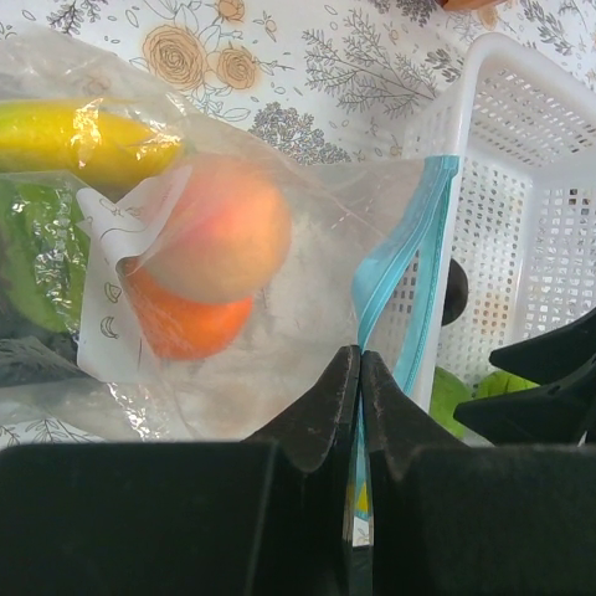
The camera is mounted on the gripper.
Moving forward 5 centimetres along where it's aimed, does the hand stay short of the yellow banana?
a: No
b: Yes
b
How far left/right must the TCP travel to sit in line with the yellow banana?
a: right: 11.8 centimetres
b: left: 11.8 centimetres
b
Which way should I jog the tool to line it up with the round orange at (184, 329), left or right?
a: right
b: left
b
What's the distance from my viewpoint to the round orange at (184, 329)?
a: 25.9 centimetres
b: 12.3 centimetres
a
